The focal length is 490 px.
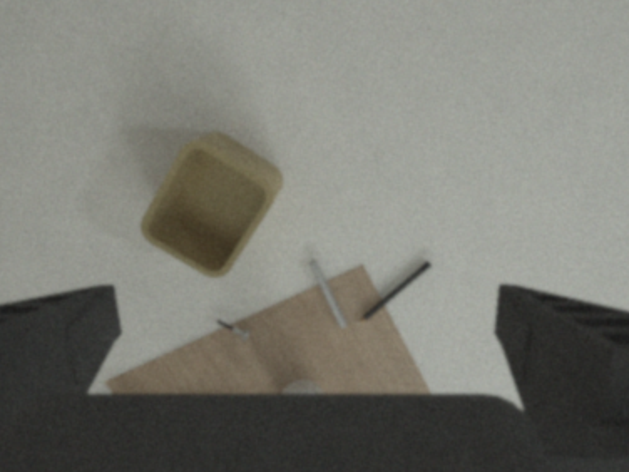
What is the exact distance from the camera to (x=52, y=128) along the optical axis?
46.5 cm

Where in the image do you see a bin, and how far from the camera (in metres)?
(211, 203), 0.473 metres

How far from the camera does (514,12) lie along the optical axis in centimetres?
39.5

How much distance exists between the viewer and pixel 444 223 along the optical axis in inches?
18.21

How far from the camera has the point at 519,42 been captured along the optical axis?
0.402 metres

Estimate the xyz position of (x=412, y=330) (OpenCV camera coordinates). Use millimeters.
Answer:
(102, 98, 504)

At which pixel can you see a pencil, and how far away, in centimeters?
(395, 292), 48.2 centimeters

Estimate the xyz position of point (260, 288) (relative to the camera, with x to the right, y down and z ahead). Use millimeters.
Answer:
(-54, 53, 503)

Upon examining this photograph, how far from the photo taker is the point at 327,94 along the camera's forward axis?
1.417 feet

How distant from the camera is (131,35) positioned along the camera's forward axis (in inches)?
16.96

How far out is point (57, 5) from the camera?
42.8 cm

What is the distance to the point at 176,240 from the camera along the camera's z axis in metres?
0.451

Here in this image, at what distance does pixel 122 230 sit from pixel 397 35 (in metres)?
0.317

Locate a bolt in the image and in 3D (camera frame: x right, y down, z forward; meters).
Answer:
(240, 332), at (-0.075, 0.098, 0.511)
